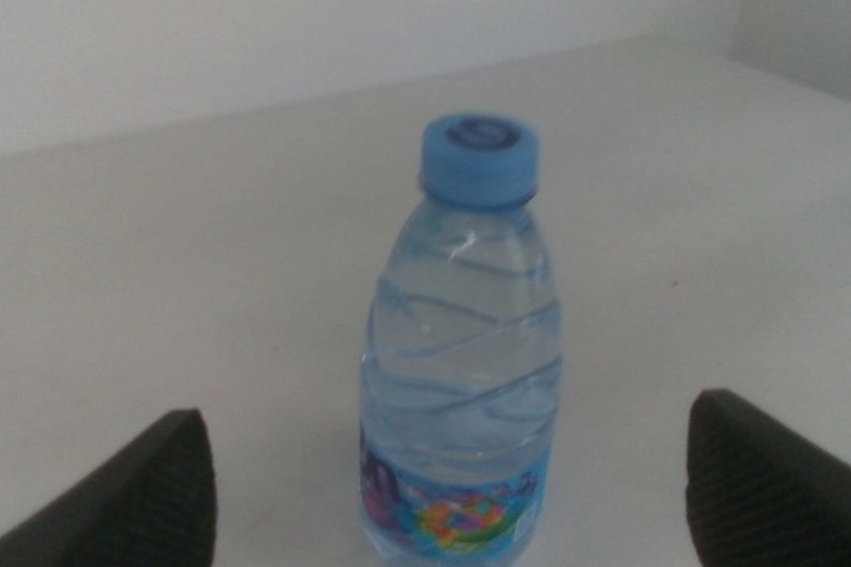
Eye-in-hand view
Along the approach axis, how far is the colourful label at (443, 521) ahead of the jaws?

Still 9.6 centimetres.

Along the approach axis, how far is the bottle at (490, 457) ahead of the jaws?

Still 9.0 centimetres.

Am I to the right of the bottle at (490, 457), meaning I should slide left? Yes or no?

no

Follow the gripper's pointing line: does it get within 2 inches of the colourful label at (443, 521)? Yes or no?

no

